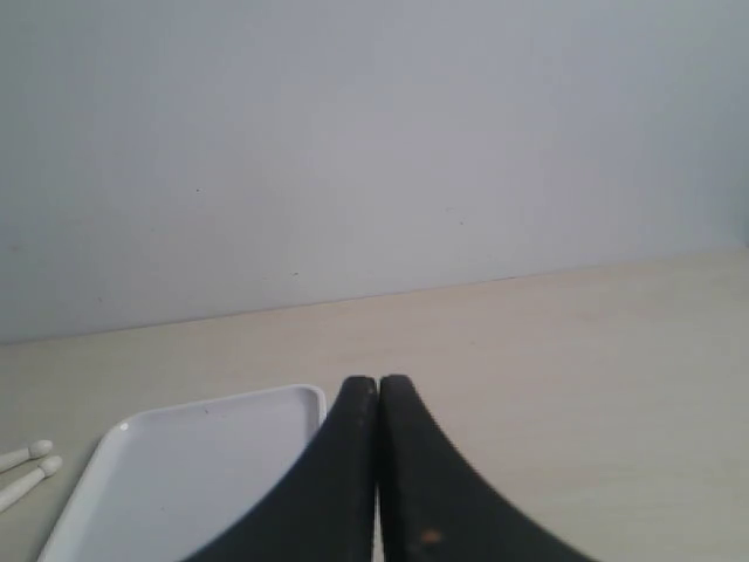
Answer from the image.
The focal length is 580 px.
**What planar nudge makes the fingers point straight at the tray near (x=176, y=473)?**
left 15.0 cm; down 23.8 cm

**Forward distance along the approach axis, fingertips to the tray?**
26.4 cm

